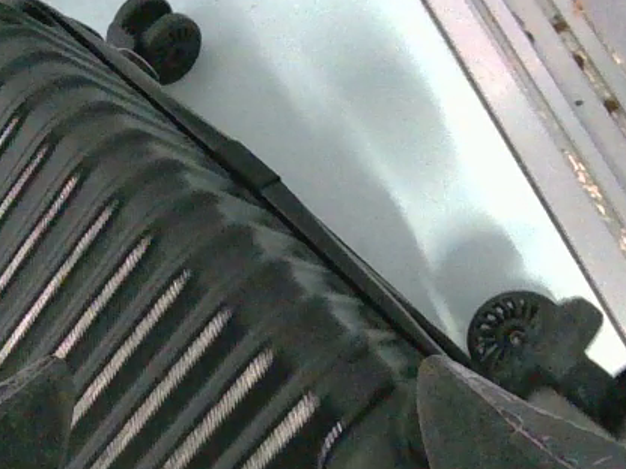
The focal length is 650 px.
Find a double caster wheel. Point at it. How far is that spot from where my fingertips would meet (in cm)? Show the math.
Where the fingertips would meet: pixel (241, 366), depth ≈ 14.9 cm
Double caster wheel: pixel (152, 32), depth ≈ 45.0 cm
Forward = object depth - fingertip depth = 45.0 - 14.9 = 30.1 cm
Right of the fingertips ≈ -6.3 cm
Down from the fingertips ≈ -19.6 cm
Straight-line distance = sqrt(forward^2 + right^2 + down^2) = sqrt(30.1^2 + (-6.3)^2 + (-19.6)^2) = 36.5 cm
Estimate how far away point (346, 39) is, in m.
0.438
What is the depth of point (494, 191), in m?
0.393
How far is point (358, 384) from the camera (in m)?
0.202
